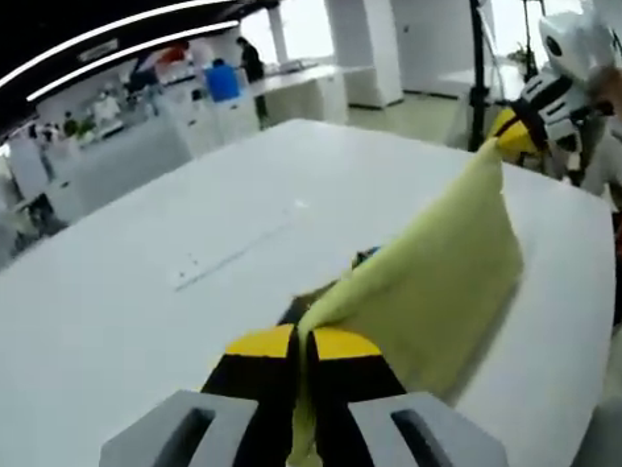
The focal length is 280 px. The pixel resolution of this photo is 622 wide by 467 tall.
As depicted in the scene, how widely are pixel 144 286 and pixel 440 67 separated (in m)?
4.704

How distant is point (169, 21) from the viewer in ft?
12.935

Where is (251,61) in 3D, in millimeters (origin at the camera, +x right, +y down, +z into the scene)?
(-893, -2579, 3575)

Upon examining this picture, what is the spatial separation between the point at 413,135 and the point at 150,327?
3.052 m

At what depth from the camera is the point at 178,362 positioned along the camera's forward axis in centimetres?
31.7

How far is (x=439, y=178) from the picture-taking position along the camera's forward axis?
1.807 feet

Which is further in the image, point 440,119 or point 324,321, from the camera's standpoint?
point 440,119

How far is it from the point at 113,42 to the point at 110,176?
506.8 centimetres

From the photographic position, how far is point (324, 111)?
2.888 metres

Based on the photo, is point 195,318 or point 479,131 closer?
point 195,318

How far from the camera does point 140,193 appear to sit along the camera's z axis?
793 millimetres

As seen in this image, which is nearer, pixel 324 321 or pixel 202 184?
pixel 324 321

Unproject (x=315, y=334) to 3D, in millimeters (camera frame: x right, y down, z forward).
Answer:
(2, 41, 109)

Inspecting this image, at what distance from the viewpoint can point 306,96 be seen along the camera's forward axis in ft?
9.617

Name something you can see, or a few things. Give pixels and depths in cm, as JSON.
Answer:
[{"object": "white table", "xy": [104, 294], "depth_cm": 42.8}]

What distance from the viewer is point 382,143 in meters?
0.755

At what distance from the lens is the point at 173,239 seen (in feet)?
1.761

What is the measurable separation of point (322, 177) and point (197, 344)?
1.486ft
